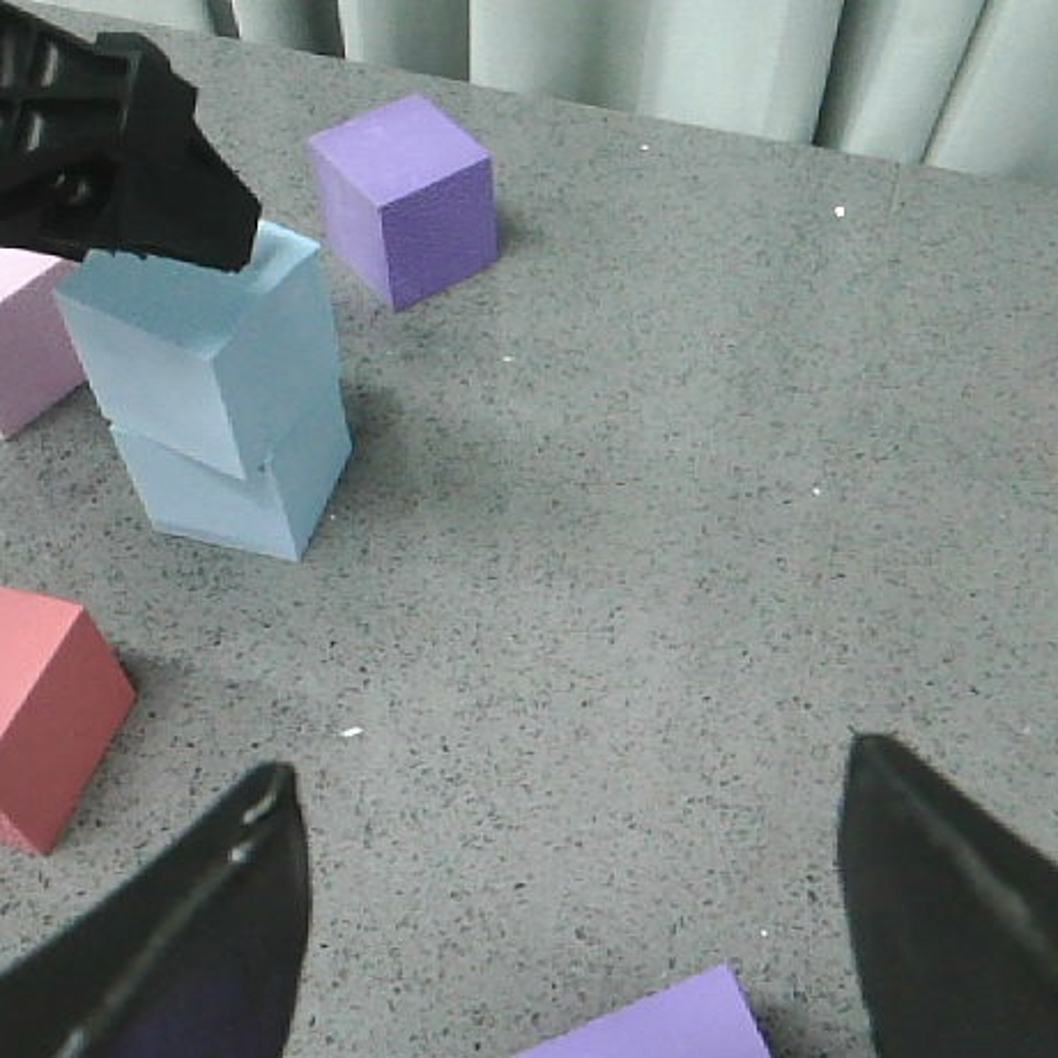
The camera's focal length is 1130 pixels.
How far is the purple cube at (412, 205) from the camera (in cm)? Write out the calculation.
Actual span ≈ 8.3 cm
Endpoints: (372, 110), (446, 286)
Span in pixels = √((446 - 372)² + (286 - 110)²) = 191 px
Depth = focal length × actual span / span in pixels = 1130 × 8.3 / 191 = 49.1 cm
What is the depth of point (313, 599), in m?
0.430
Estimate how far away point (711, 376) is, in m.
0.506
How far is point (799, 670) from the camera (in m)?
0.417
